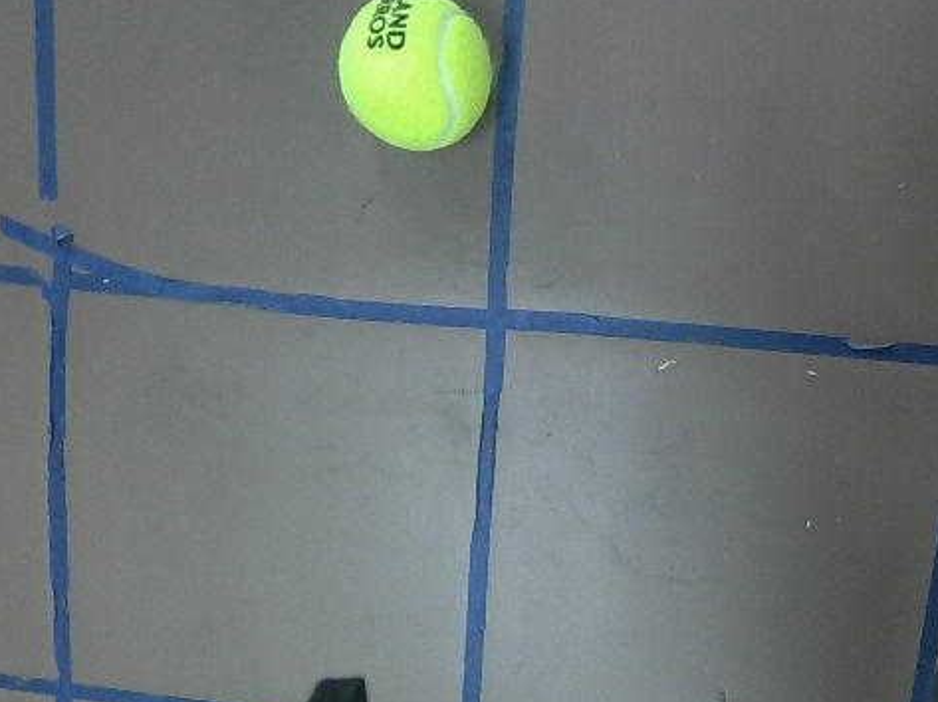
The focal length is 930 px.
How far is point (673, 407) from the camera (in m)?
0.466
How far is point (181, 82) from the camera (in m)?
0.454
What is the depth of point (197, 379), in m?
0.485
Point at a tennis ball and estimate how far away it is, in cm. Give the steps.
Pixel: (413, 62)
Edges: (340, 71), (490, 71)
Size in the image = 490 − 340 = 150 px
Physical size ≈ 6.4 cm
Depth = focal length × physical size / size in the image = 930 × 6.4 / 150 = 39.7 cm
